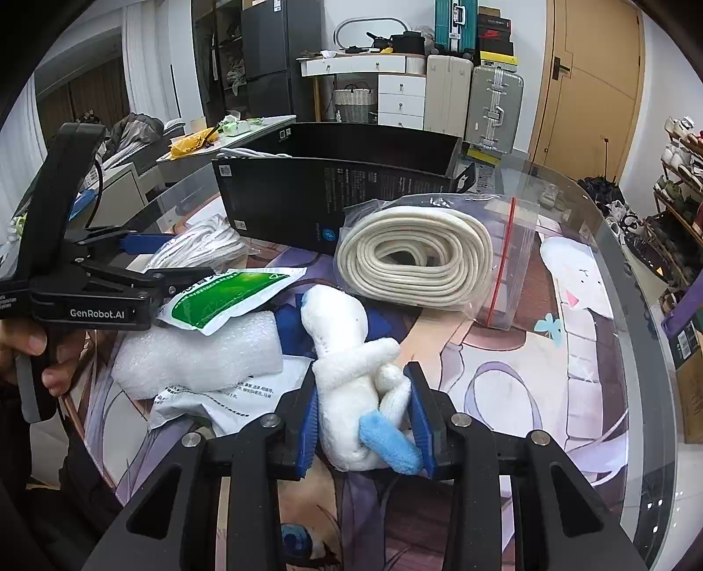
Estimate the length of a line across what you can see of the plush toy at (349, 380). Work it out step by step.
Physical size ≈ 3.4 cm
Edges: (316, 386), (402, 373)
Size in the image = sqrt((402 - 316)^2 + (386 - 373)^2) = 87 px
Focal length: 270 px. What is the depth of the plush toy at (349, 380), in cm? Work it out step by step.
Depth = focal length * physical size / size in the image = 270 * 3.4 / 87 = 10.6 cm
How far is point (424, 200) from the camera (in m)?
0.131
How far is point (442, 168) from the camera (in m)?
0.217
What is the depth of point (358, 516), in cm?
8.8
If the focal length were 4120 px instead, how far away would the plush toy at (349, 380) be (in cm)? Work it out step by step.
Depth = focal length * physical size / size in the image = 4120 * 3.4 / 87 = 161.0 cm
